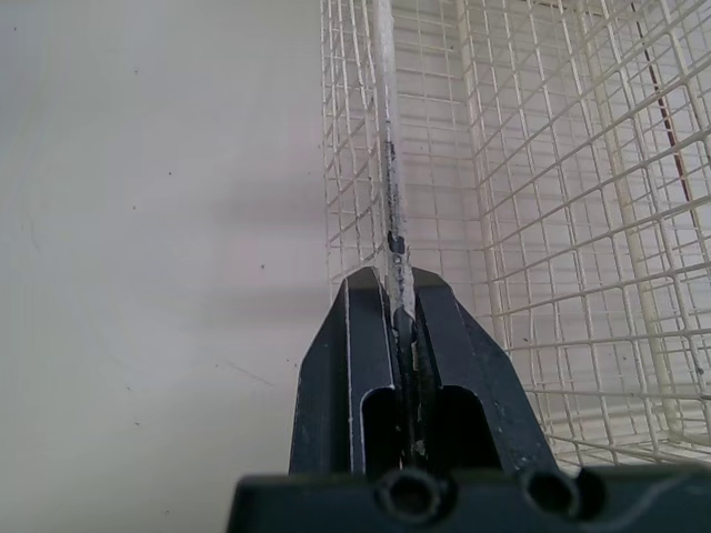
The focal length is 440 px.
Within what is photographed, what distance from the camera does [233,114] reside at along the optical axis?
0.575 ft

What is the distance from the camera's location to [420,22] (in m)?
0.21

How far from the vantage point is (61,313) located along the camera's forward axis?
0.14 m

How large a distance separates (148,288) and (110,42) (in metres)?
0.10

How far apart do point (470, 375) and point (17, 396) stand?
0.474 feet

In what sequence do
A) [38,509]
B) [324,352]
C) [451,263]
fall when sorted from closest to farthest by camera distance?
[324,352]
[38,509]
[451,263]

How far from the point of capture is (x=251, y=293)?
6.35 inches

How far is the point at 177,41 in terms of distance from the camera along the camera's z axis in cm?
17.7

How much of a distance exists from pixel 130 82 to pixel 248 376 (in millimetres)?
122

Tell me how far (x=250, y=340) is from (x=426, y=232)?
0.09m

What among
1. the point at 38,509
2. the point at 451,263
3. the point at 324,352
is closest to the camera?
the point at 324,352

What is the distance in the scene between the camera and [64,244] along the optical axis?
0.489 feet

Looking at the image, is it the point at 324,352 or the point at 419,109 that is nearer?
the point at 324,352

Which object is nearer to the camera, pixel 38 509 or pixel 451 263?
pixel 38 509

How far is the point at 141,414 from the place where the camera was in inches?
5.62

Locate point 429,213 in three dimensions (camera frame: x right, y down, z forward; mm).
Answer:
(32, -23, 189)

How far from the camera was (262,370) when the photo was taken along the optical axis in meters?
0.16

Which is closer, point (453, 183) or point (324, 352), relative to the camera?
point (324, 352)

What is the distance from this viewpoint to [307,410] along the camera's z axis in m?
0.06

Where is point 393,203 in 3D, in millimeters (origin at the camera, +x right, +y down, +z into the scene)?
(7, -11, 77)

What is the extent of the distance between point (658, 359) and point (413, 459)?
0.18 m

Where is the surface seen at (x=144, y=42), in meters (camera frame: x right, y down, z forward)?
(-0.084, -0.090, 0.173)

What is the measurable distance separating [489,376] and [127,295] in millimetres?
131
